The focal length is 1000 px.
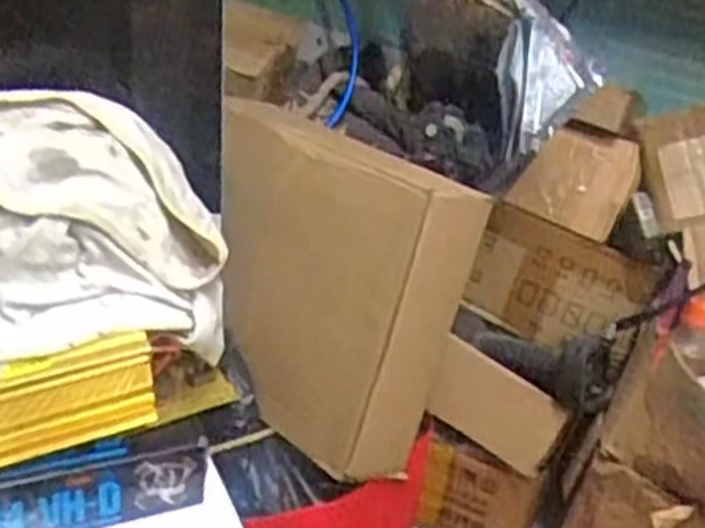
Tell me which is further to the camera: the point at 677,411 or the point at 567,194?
the point at 567,194

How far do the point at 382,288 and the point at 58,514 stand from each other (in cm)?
36.3

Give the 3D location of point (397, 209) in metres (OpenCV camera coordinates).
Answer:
(0.040, -0.049, 0.881)

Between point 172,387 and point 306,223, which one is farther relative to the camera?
point 306,223

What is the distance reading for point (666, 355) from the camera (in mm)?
954

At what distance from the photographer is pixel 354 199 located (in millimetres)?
912

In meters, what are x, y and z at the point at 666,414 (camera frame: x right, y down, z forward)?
(0.295, 0.141, 0.935)

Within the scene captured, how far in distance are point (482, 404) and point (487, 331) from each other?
0.100 metres

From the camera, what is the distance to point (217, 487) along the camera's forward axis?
76.9 cm

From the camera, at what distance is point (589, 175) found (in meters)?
1.080

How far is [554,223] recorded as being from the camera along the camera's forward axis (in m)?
1.095

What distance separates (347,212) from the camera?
922mm

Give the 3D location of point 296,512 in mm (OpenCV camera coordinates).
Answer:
(-49, 222, 898)

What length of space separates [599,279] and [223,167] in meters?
0.420

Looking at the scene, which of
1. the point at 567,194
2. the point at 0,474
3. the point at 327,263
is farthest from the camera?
the point at 567,194

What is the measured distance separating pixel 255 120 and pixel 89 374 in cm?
42.4

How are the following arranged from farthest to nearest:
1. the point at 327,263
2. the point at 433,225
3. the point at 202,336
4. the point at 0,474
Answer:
the point at 327,263
the point at 433,225
the point at 202,336
the point at 0,474

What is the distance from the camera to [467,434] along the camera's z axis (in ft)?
3.628

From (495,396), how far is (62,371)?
1.753 feet

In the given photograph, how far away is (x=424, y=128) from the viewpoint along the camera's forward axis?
981mm

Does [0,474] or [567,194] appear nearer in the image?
[0,474]

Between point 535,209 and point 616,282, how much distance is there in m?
0.119

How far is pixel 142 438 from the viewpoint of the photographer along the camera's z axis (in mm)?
724
